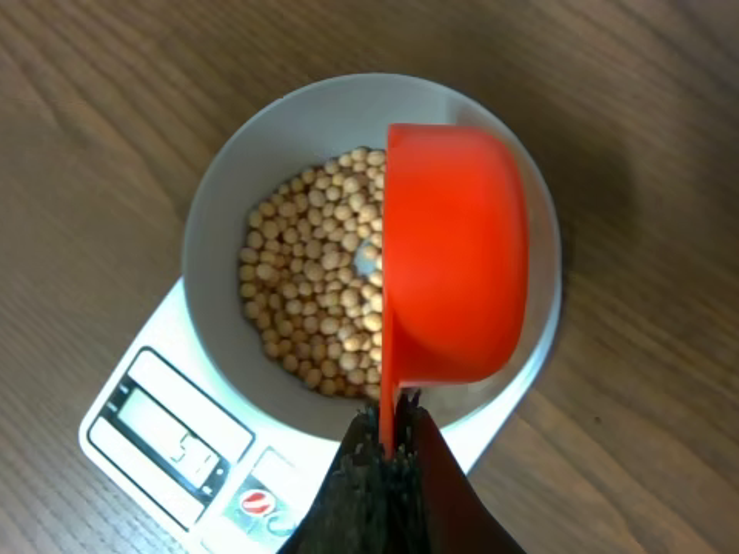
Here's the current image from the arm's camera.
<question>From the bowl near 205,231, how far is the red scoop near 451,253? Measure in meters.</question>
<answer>0.106 metres</answer>
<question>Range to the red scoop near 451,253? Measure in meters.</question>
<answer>0.094 metres</answer>
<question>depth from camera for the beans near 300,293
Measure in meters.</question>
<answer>0.191 metres</answer>
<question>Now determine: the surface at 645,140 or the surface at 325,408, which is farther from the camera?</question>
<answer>The surface at 645,140</answer>
